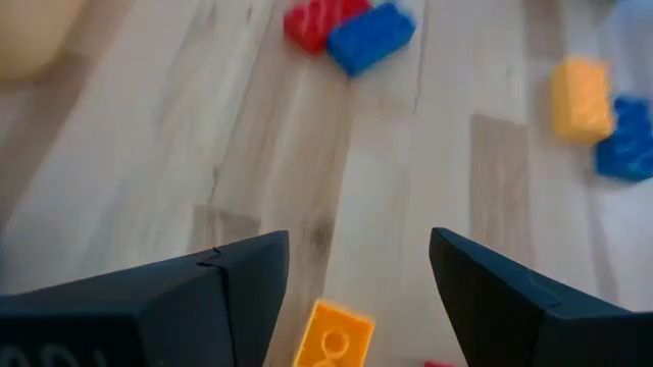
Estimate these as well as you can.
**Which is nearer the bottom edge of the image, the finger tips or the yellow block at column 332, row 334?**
The yellow block at column 332, row 334

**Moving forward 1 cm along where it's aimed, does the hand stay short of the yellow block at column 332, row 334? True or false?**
True

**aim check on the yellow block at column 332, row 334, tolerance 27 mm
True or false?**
False

